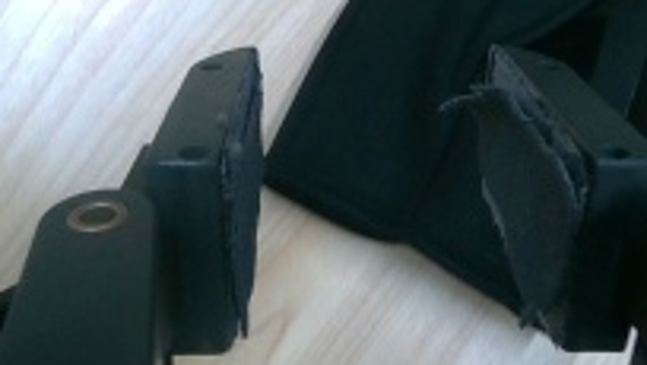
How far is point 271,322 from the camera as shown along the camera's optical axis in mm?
180

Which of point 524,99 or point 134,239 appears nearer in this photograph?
point 134,239

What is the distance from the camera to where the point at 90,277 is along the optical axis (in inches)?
2.62

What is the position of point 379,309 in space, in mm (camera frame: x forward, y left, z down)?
(182, -14, 33)

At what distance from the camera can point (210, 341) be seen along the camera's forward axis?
8.7cm

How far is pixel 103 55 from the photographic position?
0.606 ft

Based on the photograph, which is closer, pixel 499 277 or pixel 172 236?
pixel 172 236

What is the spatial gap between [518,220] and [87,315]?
0.061 meters

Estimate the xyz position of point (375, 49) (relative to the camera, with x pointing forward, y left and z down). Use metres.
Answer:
(0.179, -0.014, -0.035)

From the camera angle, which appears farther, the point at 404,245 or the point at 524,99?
the point at 404,245

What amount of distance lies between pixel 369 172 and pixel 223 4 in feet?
0.208

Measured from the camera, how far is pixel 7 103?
0.181 meters

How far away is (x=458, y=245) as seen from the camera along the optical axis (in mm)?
166

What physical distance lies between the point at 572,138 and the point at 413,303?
0.348 ft

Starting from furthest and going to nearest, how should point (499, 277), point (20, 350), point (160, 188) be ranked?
point (499, 277) → point (160, 188) → point (20, 350)

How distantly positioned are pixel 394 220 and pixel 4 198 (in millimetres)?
100

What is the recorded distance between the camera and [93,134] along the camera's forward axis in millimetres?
182

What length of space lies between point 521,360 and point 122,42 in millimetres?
136

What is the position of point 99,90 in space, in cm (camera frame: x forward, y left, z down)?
(18.4, 6.0, -2.5)

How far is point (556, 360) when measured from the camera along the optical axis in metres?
0.184

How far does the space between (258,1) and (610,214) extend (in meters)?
0.134

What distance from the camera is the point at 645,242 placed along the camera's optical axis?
8.0cm

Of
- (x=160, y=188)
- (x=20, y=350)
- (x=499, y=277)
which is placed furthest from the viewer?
(x=499, y=277)
